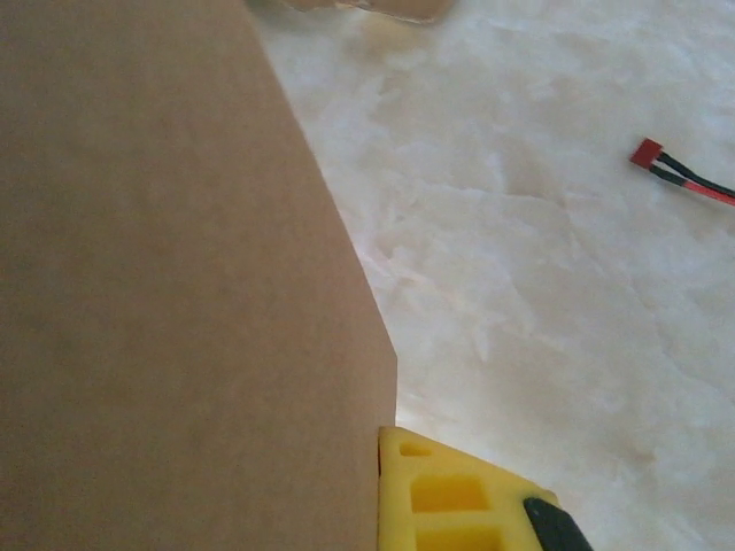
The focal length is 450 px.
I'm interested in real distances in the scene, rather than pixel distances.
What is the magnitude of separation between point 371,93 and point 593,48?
13.8 centimetres

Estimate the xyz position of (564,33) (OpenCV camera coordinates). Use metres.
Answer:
(0.121, -0.152, 0.275)

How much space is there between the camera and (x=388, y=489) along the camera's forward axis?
0.218 feet

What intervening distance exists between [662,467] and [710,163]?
16.5cm

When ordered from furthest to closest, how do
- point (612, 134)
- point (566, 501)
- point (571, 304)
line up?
point (612, 134), point (571, 304), point (566, 501)

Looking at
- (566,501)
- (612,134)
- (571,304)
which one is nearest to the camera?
(566,501)

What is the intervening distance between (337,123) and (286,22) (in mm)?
83

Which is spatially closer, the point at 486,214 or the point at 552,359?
the point at 552,359

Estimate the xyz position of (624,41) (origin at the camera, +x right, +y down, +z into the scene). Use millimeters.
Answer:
(156, -145, 272)

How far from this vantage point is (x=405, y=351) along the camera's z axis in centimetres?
22.0

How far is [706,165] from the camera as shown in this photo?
246 mm

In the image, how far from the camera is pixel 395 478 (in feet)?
0.229

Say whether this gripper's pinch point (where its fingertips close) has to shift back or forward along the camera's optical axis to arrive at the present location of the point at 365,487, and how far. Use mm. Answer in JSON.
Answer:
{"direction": "back", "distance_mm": 28}

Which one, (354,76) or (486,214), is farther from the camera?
(354,76)

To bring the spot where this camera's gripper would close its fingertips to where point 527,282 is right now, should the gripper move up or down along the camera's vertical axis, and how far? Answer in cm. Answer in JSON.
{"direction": "up", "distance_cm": 3.4}

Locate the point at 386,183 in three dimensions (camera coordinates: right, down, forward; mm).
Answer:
(10, -53, 248)

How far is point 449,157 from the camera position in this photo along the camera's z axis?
0.825 ft

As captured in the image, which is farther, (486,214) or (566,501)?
(486,214)

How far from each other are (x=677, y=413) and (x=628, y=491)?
4.4cm

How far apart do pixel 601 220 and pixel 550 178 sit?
35mm

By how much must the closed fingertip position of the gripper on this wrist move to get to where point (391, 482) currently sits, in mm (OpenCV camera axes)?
(3, -5, -25)

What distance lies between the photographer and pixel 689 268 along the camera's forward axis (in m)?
0.229

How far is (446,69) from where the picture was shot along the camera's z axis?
0.269m

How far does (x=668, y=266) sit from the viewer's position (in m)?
0.230

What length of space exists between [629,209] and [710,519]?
5.88 inches

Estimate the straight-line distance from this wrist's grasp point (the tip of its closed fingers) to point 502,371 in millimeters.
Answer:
139

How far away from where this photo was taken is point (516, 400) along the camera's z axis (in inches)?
8.37
